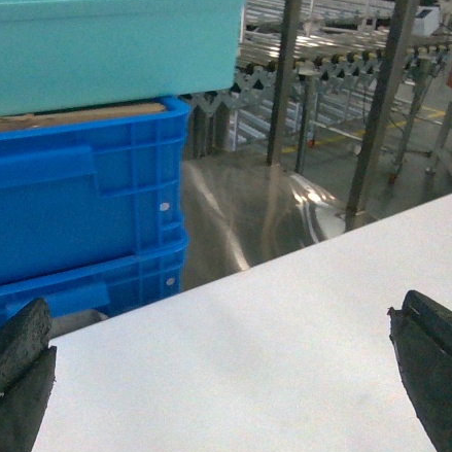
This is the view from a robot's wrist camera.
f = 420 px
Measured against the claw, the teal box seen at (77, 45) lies left.
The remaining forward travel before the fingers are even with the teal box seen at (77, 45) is 15.5 inches.
